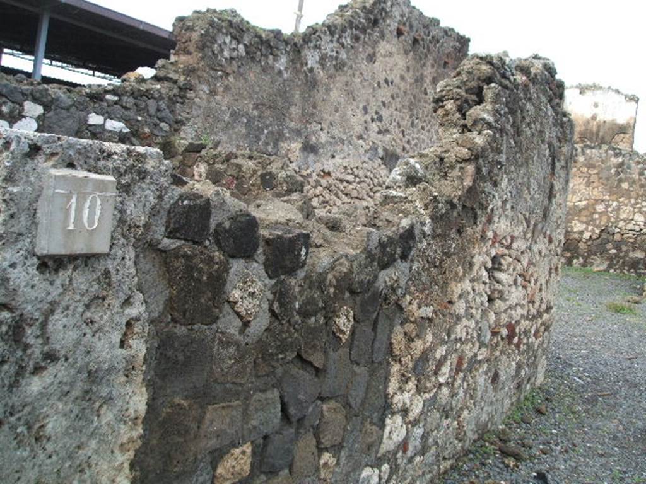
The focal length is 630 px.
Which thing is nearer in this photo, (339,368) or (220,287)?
(220,287)

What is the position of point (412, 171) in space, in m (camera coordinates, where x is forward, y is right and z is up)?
(3.34, 0.47, 0.37)

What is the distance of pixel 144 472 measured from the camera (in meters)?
1.77

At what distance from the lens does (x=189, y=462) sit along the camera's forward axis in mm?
1911

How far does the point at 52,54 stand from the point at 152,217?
12666mm

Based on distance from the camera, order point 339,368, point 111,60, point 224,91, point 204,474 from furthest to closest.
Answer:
1. point 111,60
2. point 224,91
3. point 339,368
4. point 204,474

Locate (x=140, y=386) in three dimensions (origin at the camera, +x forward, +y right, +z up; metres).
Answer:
(1.72, -0.50, -0.39)

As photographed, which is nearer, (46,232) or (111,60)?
(46,232)

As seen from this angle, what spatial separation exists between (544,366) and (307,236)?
3931mm

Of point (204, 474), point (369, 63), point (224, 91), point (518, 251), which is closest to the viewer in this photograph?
point (204, 474)

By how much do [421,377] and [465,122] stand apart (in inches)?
62.2

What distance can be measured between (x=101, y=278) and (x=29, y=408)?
0.34m

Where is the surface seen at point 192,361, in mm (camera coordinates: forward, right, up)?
(1880, -389, -355)

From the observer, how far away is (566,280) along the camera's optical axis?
37.5 feet

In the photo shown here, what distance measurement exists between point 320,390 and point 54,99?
420cm

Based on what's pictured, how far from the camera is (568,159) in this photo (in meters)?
5.48

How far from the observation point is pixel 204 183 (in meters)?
2.11

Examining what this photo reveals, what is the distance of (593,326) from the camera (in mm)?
7922

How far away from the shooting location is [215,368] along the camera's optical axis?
197 centimetres

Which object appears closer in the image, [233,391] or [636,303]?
[233,391]

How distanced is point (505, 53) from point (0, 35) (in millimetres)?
10594

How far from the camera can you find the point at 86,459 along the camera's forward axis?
5.22 feet

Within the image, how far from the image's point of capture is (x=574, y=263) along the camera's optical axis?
1359cm
